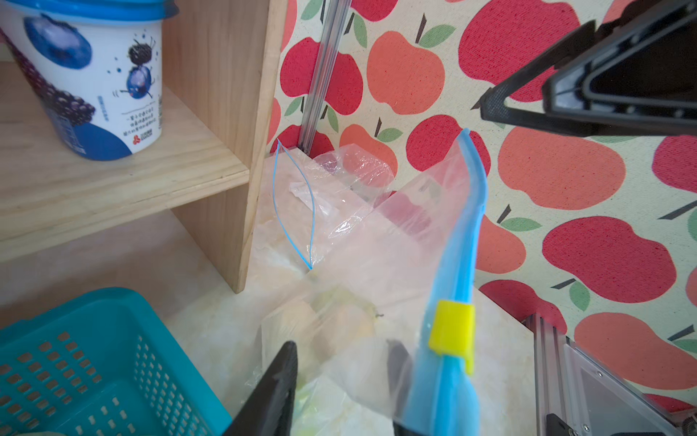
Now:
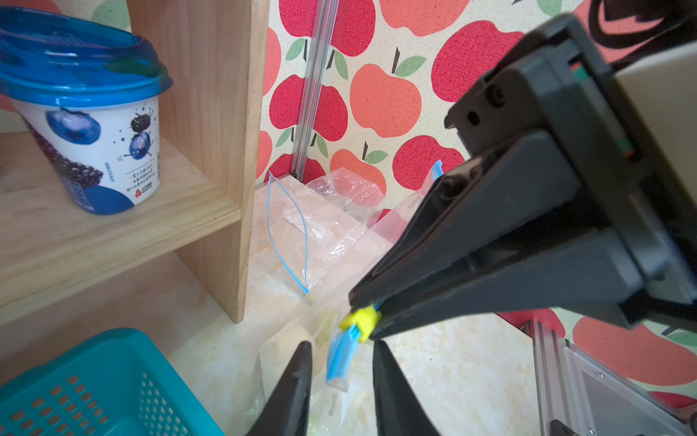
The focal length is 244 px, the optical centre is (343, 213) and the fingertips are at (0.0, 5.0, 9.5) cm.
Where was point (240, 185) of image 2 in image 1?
[251, 142]
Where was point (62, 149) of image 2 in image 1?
[46, 73]
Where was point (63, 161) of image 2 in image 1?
[48, 87]
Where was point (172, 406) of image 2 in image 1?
[168, 372]
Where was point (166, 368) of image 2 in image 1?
[162, 332]
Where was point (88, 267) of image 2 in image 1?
[77, 215]
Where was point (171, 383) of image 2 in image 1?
[167, 348]
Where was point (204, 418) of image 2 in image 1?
[200, 387]
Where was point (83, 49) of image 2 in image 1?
out of view
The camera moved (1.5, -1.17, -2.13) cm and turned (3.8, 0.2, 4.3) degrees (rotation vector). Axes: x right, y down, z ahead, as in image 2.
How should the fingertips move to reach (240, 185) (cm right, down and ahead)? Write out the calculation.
In image 1: (251, 142)
Lens distortion: small, but non-square pixels can throw off triangulation
Depth by eye ≈ 23.5 cm
Right of the camera = (x - centre x) · depth / focal length = (240 - 343) · 23.5 / 244 = -9.9 cm
Down from the camera = (y - centre y) · depth / focal length = (185 - 213) · 23.5 / 244 = -2.7 cm
From the fingertips = (right, down, depth) - fingertips = (-9.9, -2.7, 23.5) - (0.0, 5.0, 9.5) = (-9.9, -7.7, 14.0) cm
If I closed now, would that point be between the fingertips? no
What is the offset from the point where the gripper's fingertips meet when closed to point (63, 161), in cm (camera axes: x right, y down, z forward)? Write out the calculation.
In image 1: (48, 87)
Lens distortion: small, but non-square pixels can throw off triangulation
Depth by eye ≈ 16.1 cm
Right of the camera ≈ -18.6 cm
Down from the camera ≈ -3.3 cm
From the fingertips = (right, down, depth) - fingertips = (-18.6, -3.3, 16.1) - (0.0, 5.0, 9.5) = (-18.6, -8.3, 6.6) cm
If I closed now, would that point be between the fingertips? no
